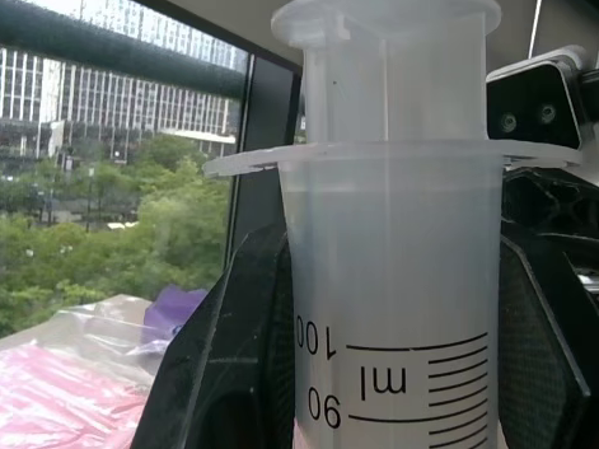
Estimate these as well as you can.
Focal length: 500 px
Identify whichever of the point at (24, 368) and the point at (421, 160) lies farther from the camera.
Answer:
the point at (24, 368)
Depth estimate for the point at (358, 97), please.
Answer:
7.4 centimeters
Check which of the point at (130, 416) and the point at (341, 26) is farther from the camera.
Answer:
the point at (130, 416)
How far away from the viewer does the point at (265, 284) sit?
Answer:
7.6 centimeters
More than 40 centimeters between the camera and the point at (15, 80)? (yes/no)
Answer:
yes
